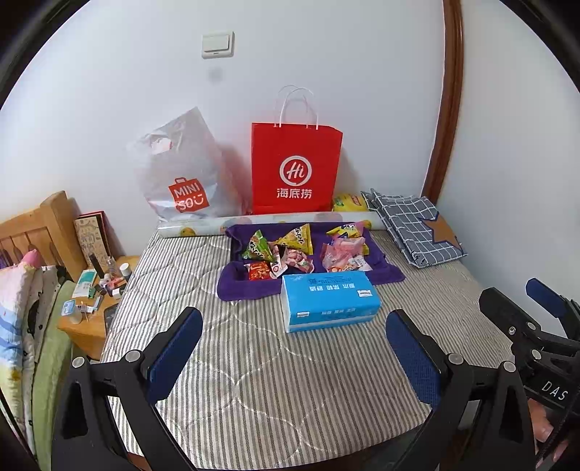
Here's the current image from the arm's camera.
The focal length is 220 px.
depth of the spot at pixel (157,140)
A: 37.8 centimeters B: 20.6 centimeters C: 11.3 centimeters D: 69.2 centimeters
A
Distance from camera: which is greater, the spot at pixel (340,328) or the spot at pixel (174,103)?
A: the spot at pixel (174,103) B: the spot at pixel (340,328)
A
In this picture, how far from the camera is the spot at pixel (393,219)?
A: 107.1 centimeters B: 57.7 centimeters
B
What's the depth to the spot at pixel (225,301)?
A: 38.8 centimeters B: 55.9 centimeters C: 80.6 centimeters
A
Would you say the spot at pixel (141,245) is behind the spot at pixel (162,254), depth-wise, from the camera's view?
A: No B: Yes
B
Judging from the image, how far is the spot at pixel (162,254) from the spot at pixel (174,103)?
A: 74.0 centimeters B: 14.0 centimeters C: 42.5 centimeters D: 24.4 centimeters
C
What's the spatial distance between the spot at pixel (141,245) and the spot at pixel (225,301)?
A: 35.1 centimeters B: 57.0 centimeters
B
